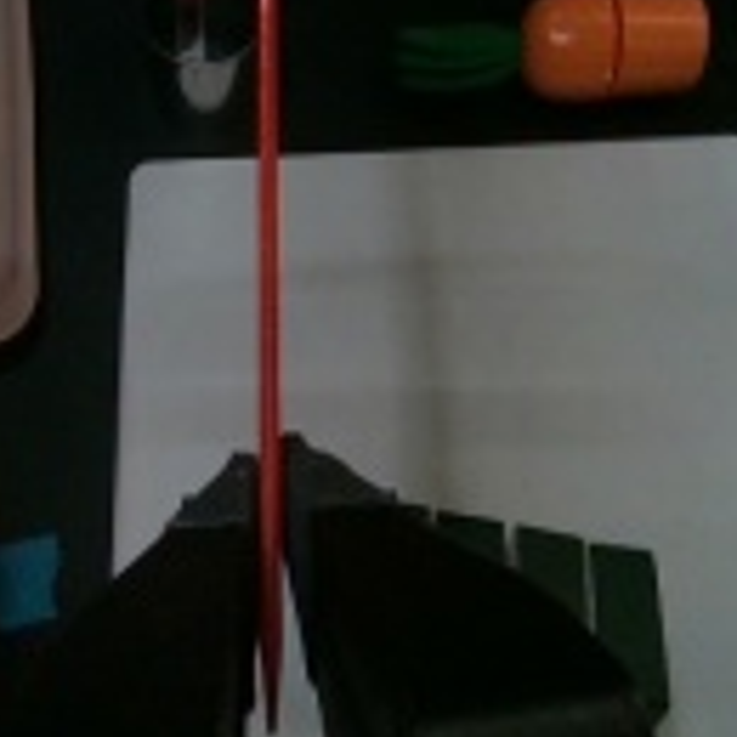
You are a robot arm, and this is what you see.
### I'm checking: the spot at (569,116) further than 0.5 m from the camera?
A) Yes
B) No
B

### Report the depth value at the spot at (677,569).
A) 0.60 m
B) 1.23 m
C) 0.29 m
C

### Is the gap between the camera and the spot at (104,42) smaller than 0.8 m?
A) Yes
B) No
A

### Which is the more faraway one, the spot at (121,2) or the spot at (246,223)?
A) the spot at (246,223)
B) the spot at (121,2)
B

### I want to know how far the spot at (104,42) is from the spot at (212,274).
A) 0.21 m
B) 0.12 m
B

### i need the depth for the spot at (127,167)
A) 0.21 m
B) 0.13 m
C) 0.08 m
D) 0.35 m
D

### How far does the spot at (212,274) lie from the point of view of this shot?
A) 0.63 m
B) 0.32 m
B

